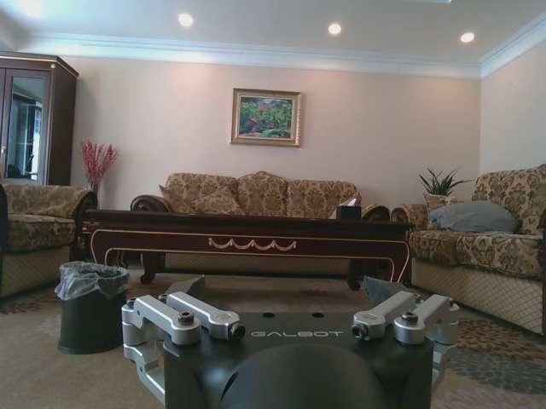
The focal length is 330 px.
(1) Estimate the distance between the camera and the surface at (223,105). Answer in a sentence.
Solution: The surface at (223,105) sits 3.88 m from the camera.
(2) What distance separates the surface at (412,225) from the camera? Answer in a sentence.
Solution: In camera coordinates, the surface at (412,225) has a depth of 1.75 m.
(3) the depth at the surface at (357,135)? Answer in a sentence.
Solution: Seen from the camera, the surface at (357,135) lies at a depth of 3.93 m.
